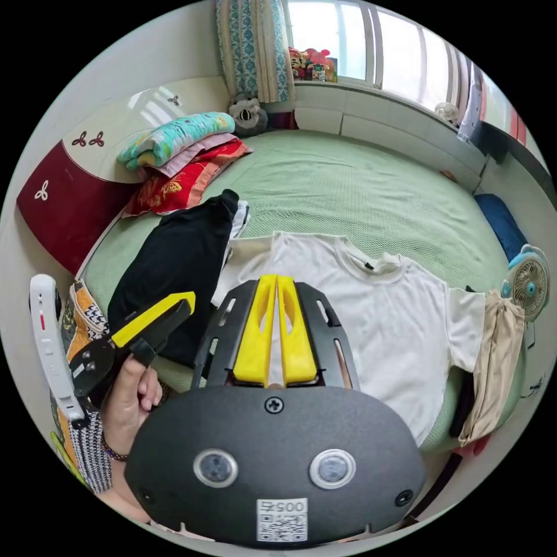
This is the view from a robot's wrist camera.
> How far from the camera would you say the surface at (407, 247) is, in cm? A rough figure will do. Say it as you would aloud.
thirty-seven centimetres
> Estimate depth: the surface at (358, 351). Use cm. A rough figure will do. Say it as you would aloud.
twenty-seven centimetres
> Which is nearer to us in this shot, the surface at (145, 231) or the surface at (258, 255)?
the surface at (258, 255)
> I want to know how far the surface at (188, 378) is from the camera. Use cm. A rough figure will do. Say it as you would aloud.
twenty-eight centimetres
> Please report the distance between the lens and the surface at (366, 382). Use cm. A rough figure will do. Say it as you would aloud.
twenty-four centimetres
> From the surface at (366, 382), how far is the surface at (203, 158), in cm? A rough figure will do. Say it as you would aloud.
ninety-four centimetres
